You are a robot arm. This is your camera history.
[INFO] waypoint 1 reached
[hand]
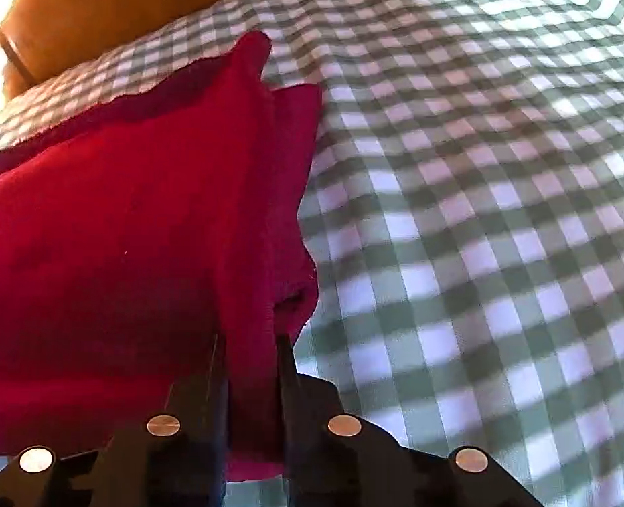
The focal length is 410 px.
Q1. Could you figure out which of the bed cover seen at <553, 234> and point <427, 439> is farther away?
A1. The bed cover seen at <553, 234> is the more distant one.

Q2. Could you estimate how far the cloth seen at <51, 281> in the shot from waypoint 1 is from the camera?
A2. 16.2 centimeters from the camera.

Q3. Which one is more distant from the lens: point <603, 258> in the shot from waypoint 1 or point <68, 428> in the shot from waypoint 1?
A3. It would be point <603, 258> in the shot from waypoint 1.

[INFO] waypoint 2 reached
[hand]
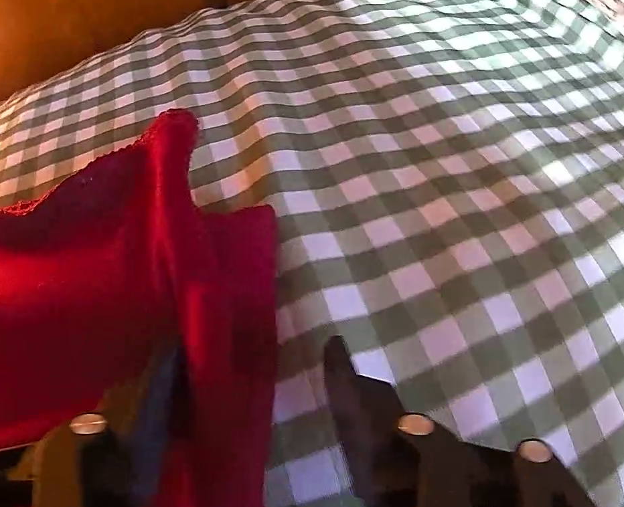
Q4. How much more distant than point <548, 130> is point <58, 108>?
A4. by 4.4 centimeters

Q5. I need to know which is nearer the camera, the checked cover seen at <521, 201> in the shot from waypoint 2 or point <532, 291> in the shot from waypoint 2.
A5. Pretty sure it's point <532, 291> in the shot from waypoint 2.

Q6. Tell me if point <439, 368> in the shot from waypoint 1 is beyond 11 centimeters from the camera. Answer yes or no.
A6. yes

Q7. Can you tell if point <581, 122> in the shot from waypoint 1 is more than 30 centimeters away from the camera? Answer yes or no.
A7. no

